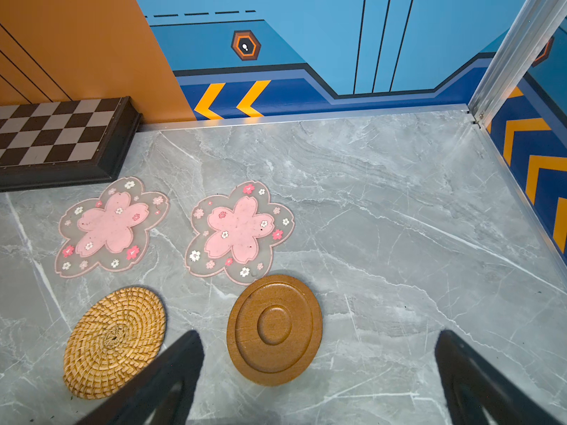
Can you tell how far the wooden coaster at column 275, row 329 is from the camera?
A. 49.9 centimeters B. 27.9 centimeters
B
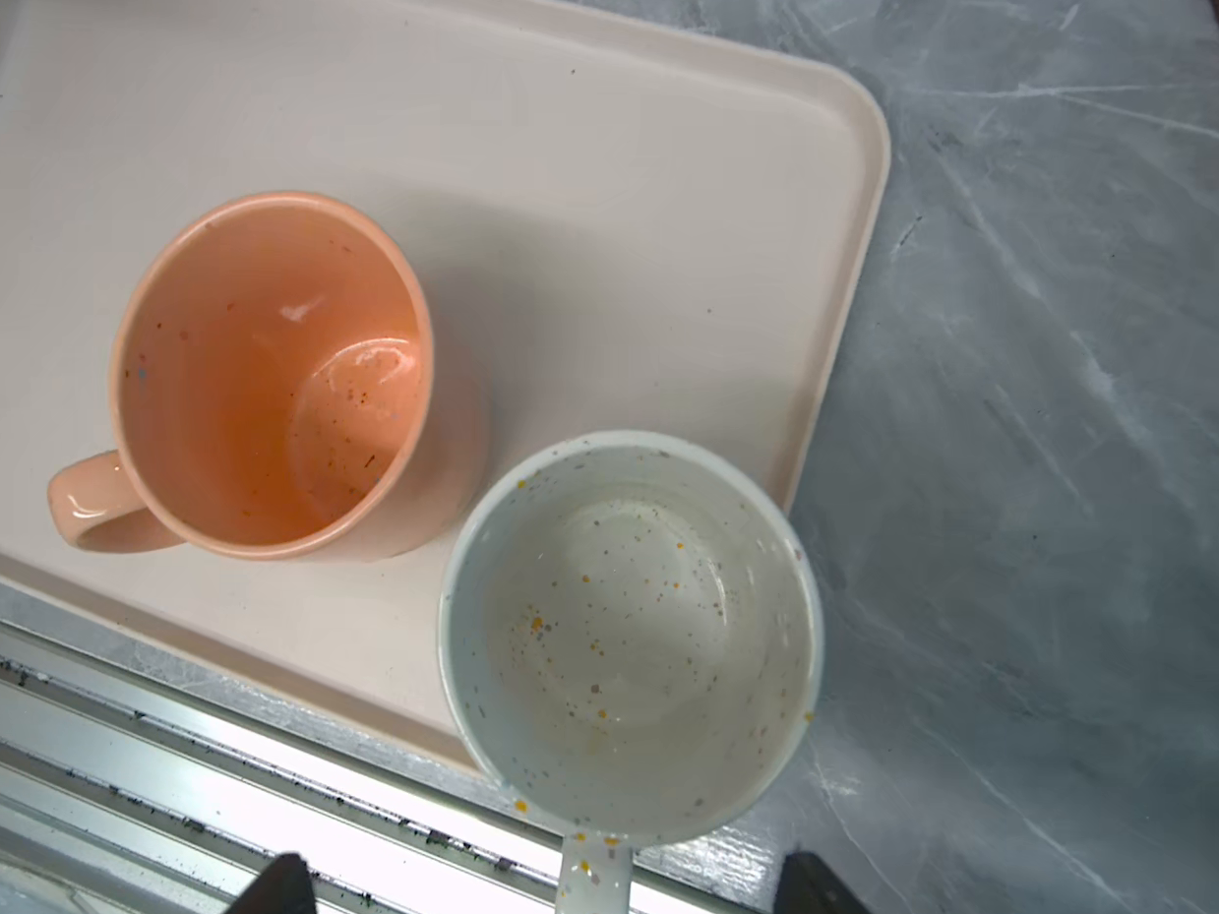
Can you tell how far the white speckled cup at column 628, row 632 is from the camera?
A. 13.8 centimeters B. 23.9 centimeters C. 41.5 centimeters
B
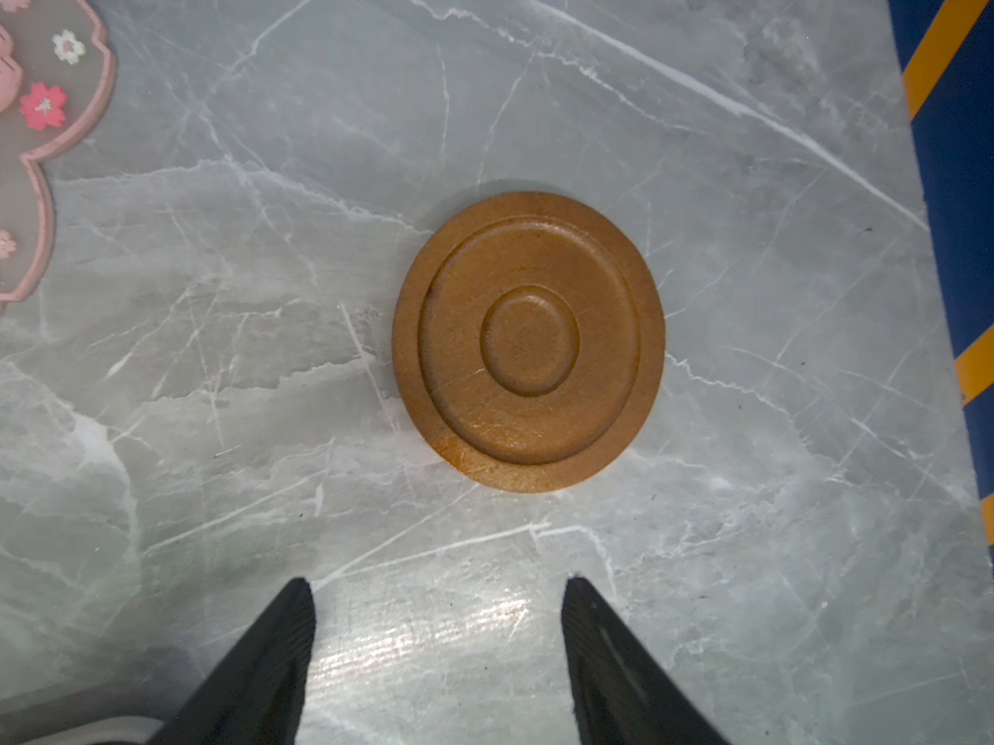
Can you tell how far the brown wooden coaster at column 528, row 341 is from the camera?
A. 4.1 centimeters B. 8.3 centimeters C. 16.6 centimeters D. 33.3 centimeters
C
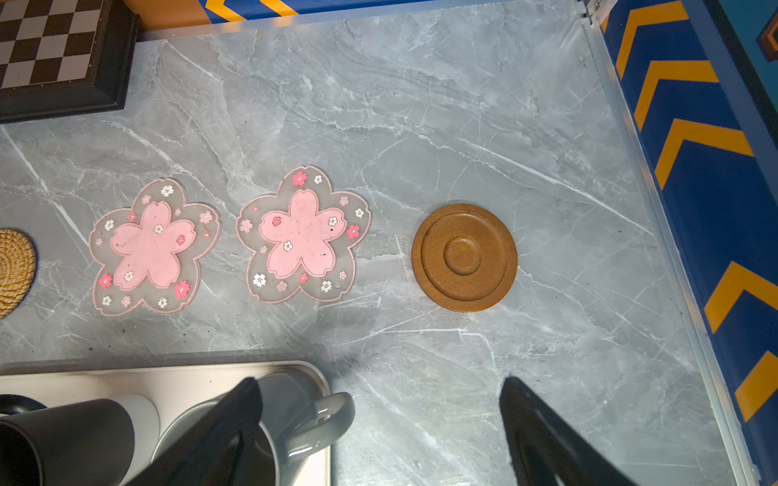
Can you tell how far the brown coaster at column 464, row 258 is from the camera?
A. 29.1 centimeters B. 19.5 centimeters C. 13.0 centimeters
A
